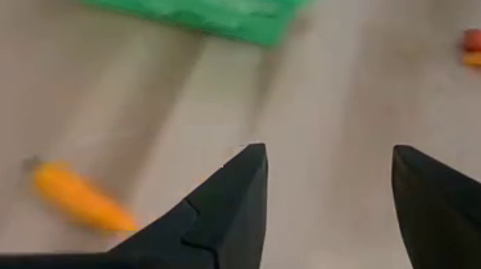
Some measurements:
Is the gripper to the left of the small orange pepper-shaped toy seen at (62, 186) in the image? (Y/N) N
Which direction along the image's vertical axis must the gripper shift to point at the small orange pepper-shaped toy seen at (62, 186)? down
